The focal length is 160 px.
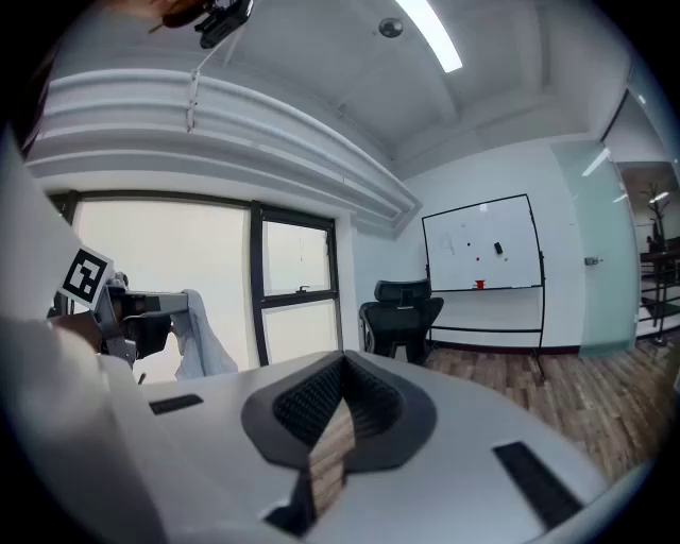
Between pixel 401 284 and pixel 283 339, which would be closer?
pixel 401 284

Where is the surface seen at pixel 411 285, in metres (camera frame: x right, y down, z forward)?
(0.358, 0.069, 0.795)

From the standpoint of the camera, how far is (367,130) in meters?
1.975

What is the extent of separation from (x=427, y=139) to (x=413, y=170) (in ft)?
1.894

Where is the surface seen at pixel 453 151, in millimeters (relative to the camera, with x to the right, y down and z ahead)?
(1512, -1661, 1626)

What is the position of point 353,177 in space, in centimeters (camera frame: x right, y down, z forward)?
(9.7, -89.7, 139.1)

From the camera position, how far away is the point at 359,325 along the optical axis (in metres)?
1.622

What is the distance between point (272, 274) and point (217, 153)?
1.083m

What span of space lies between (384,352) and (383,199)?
179.5cm

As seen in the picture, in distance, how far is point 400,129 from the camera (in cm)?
194.1

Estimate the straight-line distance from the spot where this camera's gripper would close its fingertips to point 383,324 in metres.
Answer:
0.960

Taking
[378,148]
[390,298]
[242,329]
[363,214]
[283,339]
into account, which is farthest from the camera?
[378,148]

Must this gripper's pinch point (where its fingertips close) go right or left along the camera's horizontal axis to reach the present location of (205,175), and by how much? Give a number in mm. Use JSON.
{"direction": "left", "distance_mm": 905}

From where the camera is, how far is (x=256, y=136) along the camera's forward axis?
30.76 inches

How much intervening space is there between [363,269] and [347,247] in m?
0.304

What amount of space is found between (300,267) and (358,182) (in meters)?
1.044

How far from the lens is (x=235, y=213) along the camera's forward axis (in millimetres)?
1201

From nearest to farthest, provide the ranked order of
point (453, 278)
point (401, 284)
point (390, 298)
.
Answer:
point (401, 284) → point (390, 298) → point (453, 278)

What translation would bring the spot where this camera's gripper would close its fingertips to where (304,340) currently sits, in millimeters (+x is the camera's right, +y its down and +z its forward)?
(-391, 652, 1438)

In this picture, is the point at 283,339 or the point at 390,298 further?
the point at 283,339

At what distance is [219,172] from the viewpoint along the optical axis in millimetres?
834

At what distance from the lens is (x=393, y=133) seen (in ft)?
6.662

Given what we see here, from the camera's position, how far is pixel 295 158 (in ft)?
3.680

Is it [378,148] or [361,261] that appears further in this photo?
[378,148]

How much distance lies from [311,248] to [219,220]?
3.065 feet

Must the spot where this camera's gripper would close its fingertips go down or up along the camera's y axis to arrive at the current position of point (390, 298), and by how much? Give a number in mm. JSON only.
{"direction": "down", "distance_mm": 98}

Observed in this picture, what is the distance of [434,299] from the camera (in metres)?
0.867
